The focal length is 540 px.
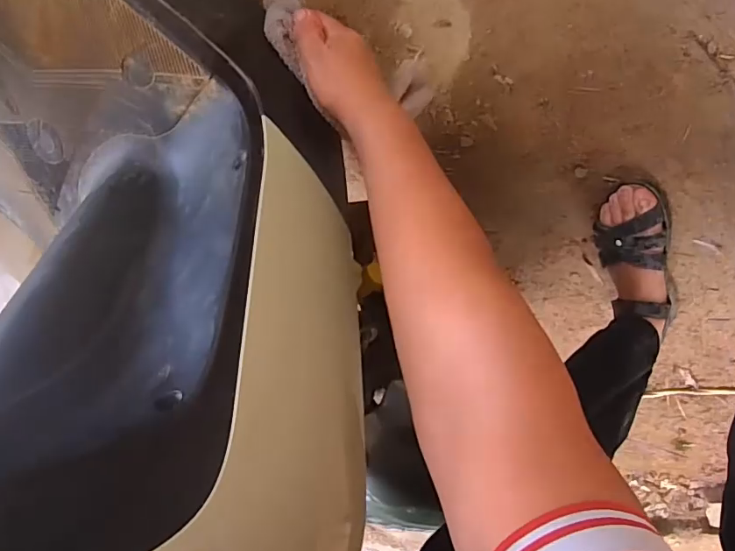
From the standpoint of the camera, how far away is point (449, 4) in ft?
1.68

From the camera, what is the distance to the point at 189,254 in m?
0.33

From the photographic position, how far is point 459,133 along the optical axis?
62.4 centimetres

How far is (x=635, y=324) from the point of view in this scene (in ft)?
1.85

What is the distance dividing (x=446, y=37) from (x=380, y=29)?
0.08m

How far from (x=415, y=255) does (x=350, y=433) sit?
129mm

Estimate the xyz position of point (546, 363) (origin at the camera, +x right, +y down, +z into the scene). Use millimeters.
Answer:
(86, 43, 247)

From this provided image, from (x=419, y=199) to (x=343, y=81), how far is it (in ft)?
0.43

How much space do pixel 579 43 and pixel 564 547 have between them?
1.534 ft

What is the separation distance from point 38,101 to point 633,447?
3.631 ft

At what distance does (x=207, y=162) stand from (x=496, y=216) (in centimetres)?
43.3

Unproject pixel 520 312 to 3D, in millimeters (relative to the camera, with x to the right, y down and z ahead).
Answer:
(76, 19, 261)

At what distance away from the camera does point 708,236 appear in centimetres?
55.4

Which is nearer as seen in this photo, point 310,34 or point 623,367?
point 310,34

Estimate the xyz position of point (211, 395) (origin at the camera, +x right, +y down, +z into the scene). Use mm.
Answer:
(-74, 58, 246)

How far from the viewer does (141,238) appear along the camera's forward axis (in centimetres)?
36.1

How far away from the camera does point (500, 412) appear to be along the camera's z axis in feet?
0.78

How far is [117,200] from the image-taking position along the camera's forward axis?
0.38 meters

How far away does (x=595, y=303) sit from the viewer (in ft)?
2.37
